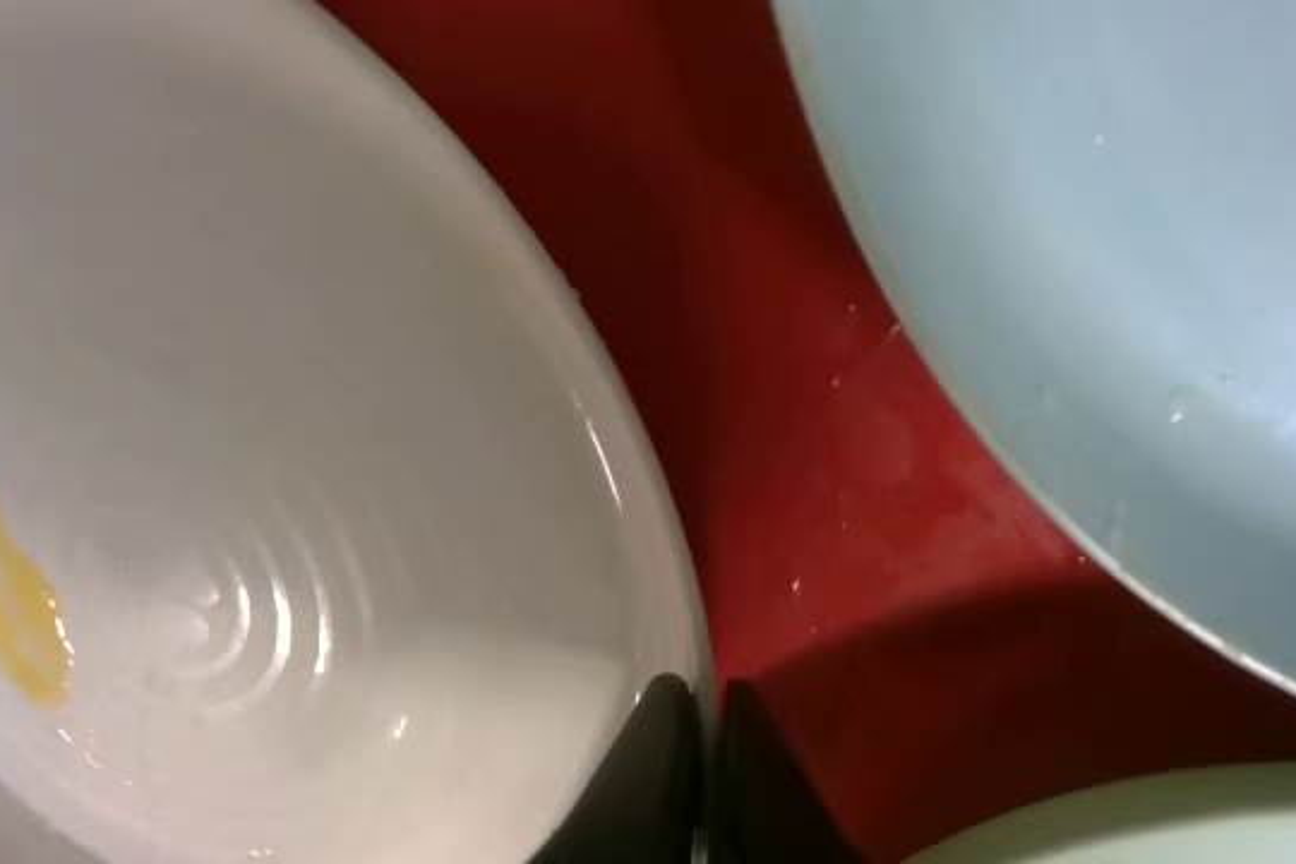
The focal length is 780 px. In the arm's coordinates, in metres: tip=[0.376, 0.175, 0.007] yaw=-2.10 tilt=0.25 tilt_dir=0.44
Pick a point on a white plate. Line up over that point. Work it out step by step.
White plate: at (294, 428)
Where the gripper would land: (719, 656)
Gap right in the image: about -0.059 m
Gap up in the image: about 0.030 m
Image right, in the arm's axes = (cos(yaw), sin(yaw)) = (cos(-2.10), sin(-2.10)) = (-0.505, -0.863)
Image up, in the arm's axes = (-sin(yaw), cos(yaw)) = (0.863, -0.505)
Move = gap right * image right + gap up * image up = -0.059 * (-0.505, -0.863) + 0.030 * (0.863, -0.505) = (0.056, 0.036) m
Target = tip + move = (0.376, 0.175) + (0.056, 0.036) = (0.432, 0.211) m
Distance to move = sqrt(0.056^2 + 0.036^2) = 0.067 m
Lined up before moving (within 0.02 m)? 0.067 >= 0.02, so no
